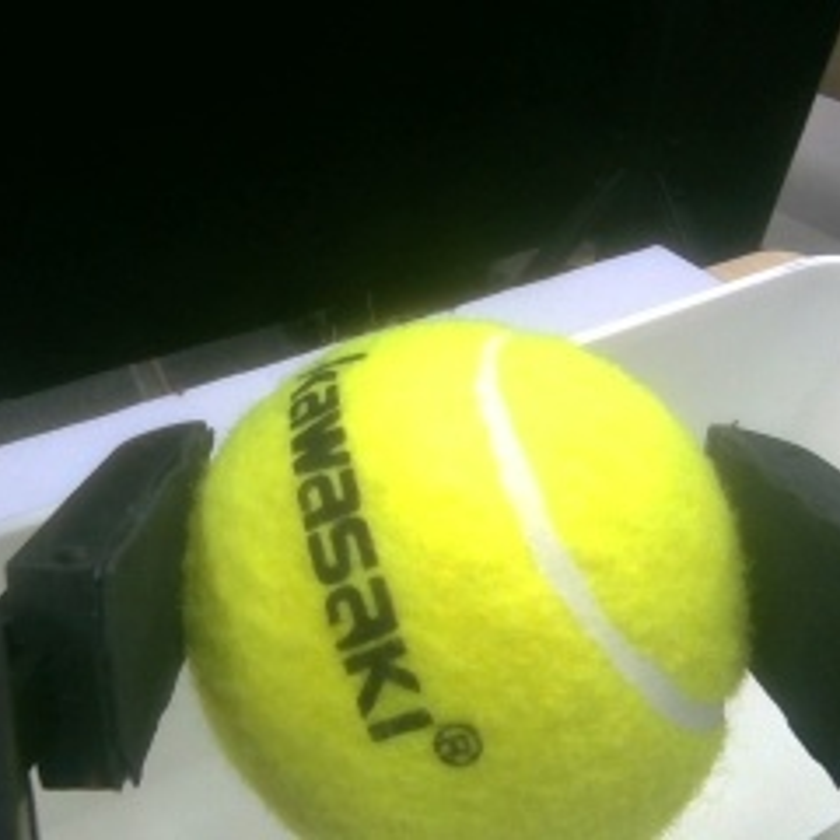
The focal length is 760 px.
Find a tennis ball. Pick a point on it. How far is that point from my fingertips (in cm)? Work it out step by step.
Where the fingertips would meet: at (443, 478), depth ≈ 11.2 cm
Tennis ball: at (463, 596), depth ≈ 6.0 cm
Ahead = object depth − fingertip depth = 6.0 − 11.2 = -5.2 cm
Right of the fingertips ≈ -0.3 cm
Down from the fingertips ≈ 0.6 cm
Total distance = √(ahead² + right² + down²) = √((-5.2)² + (-0.3)² + 0.6²) = 5.2 cm
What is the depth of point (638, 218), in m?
1.33
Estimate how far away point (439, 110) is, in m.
0.97
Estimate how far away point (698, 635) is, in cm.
6.8
